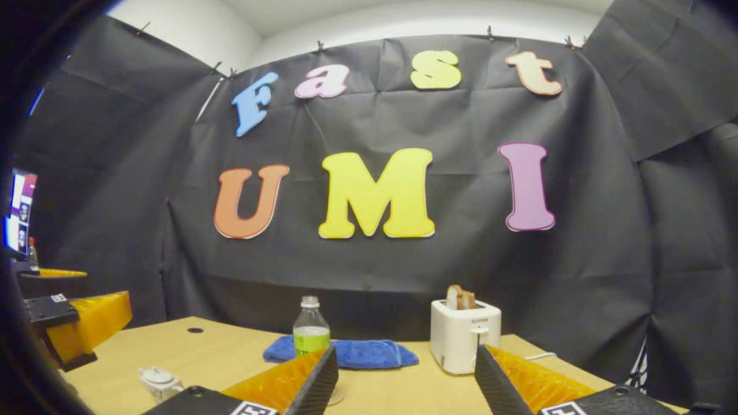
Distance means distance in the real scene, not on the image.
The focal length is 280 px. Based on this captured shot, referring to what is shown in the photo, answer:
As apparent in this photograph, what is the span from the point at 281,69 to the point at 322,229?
102.8 cm

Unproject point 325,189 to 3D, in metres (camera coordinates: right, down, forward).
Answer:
(-0.139, -0.067, 0.858)

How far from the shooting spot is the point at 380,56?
1.034 metres

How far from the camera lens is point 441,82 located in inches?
35.54

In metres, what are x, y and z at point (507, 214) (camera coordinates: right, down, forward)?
(0.368, 0.017, 0.659)

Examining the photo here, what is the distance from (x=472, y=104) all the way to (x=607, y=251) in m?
0.697

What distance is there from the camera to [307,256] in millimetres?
791

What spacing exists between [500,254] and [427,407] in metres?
0.482

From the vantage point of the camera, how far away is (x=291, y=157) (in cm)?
94.1

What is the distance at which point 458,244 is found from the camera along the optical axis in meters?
0.690

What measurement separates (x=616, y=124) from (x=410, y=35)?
1.001 metres

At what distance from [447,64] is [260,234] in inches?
39.67

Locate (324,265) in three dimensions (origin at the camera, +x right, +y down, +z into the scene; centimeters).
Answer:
(-13.2, 18.9, 76.8)

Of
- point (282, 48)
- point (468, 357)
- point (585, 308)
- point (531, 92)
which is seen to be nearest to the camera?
point (468, 357)

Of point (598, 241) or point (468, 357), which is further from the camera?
point (598, 241)

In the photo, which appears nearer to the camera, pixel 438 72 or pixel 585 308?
pixel 585 308

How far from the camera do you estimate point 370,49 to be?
1074 millimetres

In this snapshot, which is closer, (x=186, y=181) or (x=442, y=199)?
(x=442, y=199)

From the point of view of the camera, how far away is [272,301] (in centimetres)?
76.6

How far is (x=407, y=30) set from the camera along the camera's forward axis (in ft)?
3.686

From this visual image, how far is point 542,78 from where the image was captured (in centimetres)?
76.2

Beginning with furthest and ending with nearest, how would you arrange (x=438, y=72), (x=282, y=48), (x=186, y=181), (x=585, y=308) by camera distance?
1. (x=282, y=48)
2. (x=186, y=181)
3. (x=438, y=72)
4. (x=585, y=308)

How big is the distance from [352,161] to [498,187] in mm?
462
